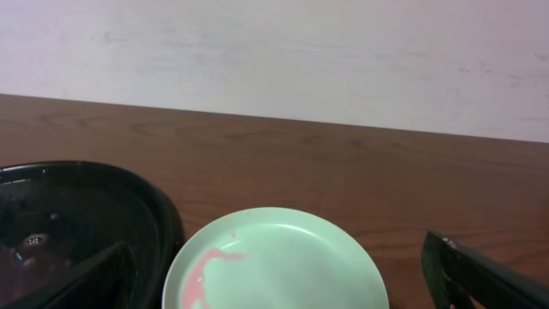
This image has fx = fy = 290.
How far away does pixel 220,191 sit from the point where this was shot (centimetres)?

39.5

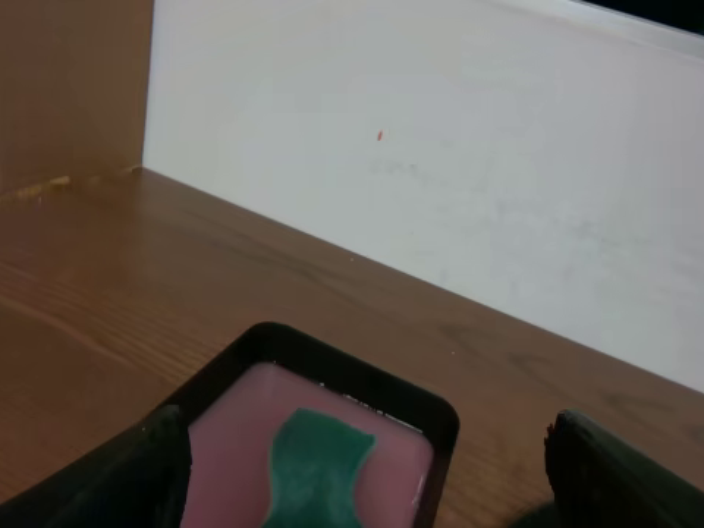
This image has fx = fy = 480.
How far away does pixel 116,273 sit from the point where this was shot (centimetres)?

48.8

